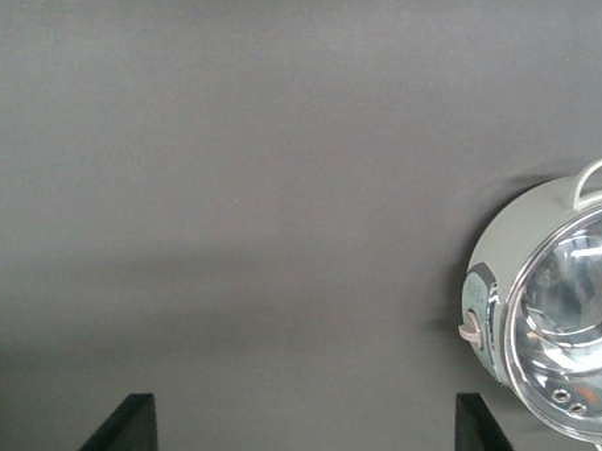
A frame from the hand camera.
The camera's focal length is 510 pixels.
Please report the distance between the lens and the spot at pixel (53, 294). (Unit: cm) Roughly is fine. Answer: 60
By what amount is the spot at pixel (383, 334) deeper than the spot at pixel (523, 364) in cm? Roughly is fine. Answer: 13
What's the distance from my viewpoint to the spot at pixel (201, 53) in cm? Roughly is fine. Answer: 53
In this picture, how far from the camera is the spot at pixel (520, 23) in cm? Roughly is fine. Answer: 51
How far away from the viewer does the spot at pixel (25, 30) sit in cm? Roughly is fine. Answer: 53
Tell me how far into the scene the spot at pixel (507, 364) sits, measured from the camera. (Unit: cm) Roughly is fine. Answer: 46
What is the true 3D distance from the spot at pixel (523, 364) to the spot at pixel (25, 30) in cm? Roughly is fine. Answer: 59
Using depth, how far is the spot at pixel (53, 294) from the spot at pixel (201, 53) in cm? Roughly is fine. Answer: 32
